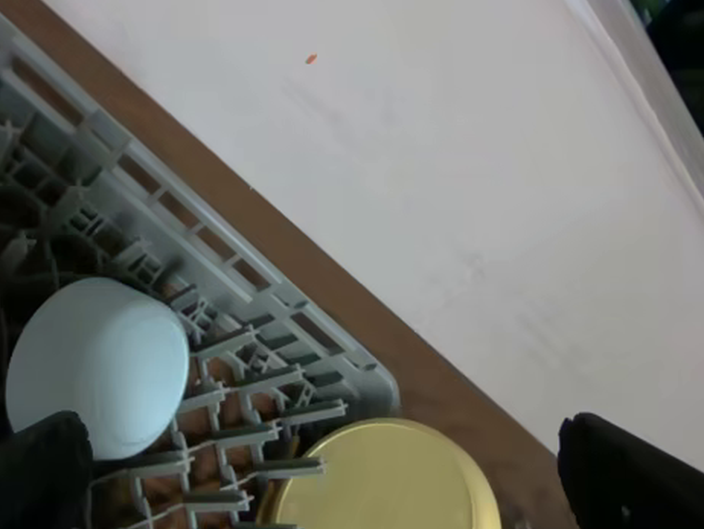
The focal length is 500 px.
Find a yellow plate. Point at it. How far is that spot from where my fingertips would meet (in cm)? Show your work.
Where the fingertips would meet: pixel (315, 441), depth ≈ 9.5 cm
Yellow plate: pixel (403, 487), depth ≈ 38.2 cm
Ahead = object depth - fingertip depth = 38.2 - 9.5 = 28.7 cm
Right of the fingertips ≈ 6.5 cm
Down from the fingertips ≈ 13.7 cm
Distance = sqrt(ahead^2 + right^2 + down^2) = sqrt(28.7^2 + 6.5^2 + 13.7^2) = 32.5 cm
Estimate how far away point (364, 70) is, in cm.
44.0
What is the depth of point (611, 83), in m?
0.399
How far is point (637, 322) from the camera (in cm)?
57.4
